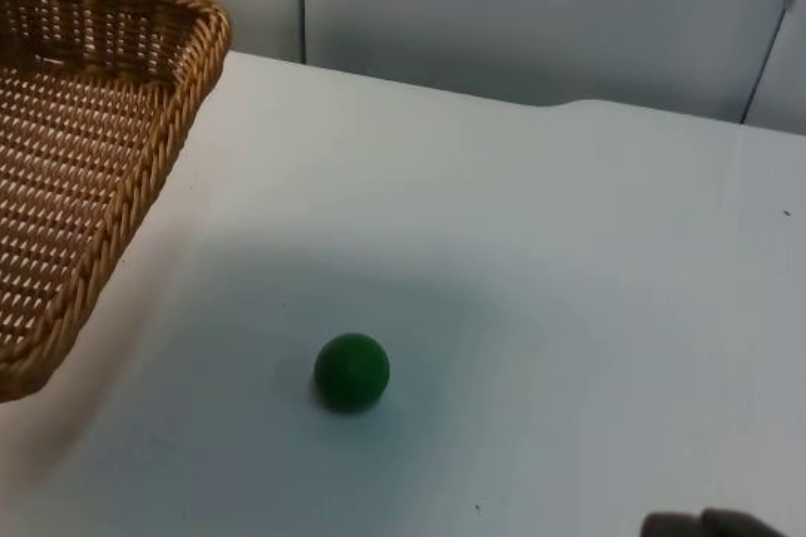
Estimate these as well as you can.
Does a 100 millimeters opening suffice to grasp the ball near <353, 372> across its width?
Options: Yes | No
Yes
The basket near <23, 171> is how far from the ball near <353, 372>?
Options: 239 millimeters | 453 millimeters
239 millimeters
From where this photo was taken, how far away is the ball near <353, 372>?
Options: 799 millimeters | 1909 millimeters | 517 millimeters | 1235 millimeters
517 millimeters
